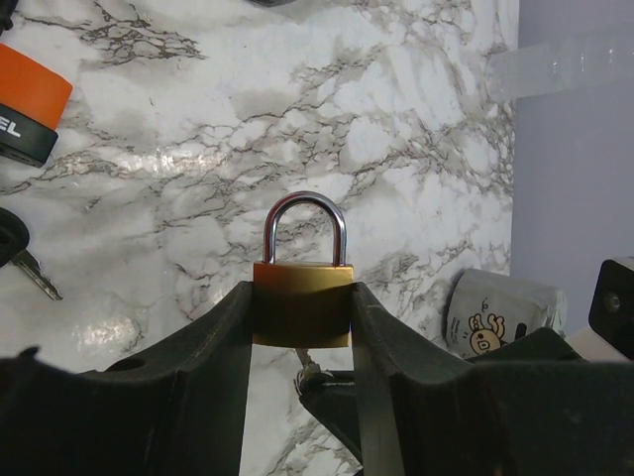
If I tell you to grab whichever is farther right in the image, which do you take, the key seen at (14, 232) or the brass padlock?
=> The brass padlock.
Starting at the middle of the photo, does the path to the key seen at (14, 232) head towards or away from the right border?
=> Away from.
